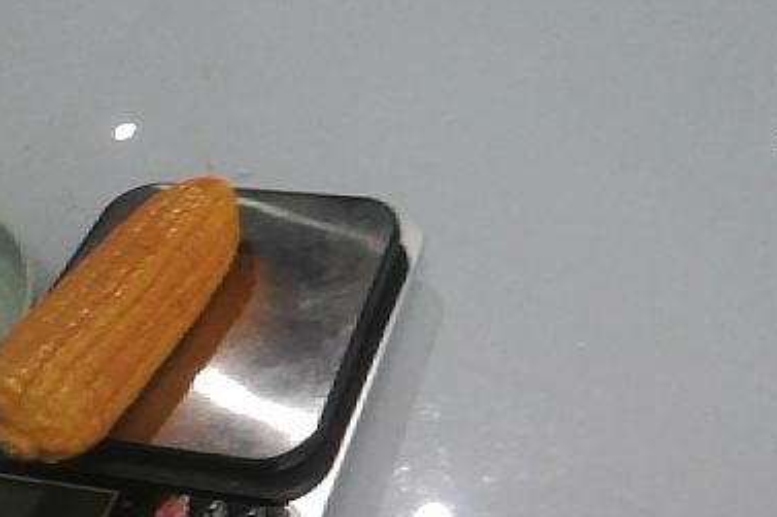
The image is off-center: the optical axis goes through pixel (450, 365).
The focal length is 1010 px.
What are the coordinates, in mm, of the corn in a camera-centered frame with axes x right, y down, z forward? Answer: (-126, -1, 341)
